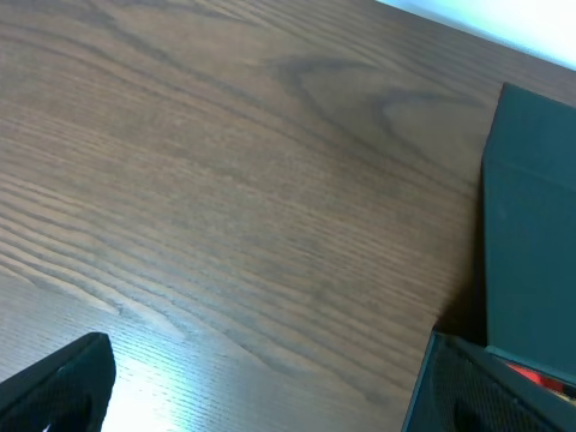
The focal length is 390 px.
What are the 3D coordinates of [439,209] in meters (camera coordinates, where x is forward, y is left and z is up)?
(0.360, -0.137, 0.006)

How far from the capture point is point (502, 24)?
383 millimetres

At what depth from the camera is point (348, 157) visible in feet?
1.175

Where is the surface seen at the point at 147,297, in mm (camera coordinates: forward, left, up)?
(327, 121, -69)

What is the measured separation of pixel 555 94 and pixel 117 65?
1.368 feet

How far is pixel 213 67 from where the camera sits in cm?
35.8

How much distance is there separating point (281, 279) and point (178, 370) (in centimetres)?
11.5

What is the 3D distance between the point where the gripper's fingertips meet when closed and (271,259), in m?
0.246

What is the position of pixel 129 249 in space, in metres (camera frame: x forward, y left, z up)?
(0.330, 0.138, -0.029)

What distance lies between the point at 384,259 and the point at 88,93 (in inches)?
12.05

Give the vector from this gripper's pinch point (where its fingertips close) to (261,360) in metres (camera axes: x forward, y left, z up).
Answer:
(0.234, 0.018, -0.089)

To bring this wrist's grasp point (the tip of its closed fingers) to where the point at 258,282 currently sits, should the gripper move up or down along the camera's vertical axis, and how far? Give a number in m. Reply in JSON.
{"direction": "down", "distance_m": 0.024}

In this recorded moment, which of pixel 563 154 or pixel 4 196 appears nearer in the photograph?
pixel 4 196

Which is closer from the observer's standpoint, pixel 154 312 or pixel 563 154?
pixel 154 312

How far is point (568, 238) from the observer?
336 mm

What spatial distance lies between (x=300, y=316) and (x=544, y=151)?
0.274 metres

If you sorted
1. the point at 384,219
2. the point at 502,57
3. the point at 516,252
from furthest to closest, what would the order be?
the point at 502,57, the point at 384,219, the point at 516,252

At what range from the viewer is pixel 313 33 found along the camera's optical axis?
0.371 meters

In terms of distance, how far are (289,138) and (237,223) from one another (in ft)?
0.299

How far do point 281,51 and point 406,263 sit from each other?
227 mm

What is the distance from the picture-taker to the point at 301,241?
13.58 inches

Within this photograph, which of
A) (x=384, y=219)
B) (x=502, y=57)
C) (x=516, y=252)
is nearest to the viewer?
(x=516, y=252)

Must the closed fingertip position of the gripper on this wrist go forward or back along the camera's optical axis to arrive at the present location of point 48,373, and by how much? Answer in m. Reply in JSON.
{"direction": "back", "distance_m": 0.026}

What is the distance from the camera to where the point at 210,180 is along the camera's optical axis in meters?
0.344

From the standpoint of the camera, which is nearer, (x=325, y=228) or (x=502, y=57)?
(x=325, y=228)

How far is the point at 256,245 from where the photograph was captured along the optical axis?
34.1 cm

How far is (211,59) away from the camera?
35.8 cm
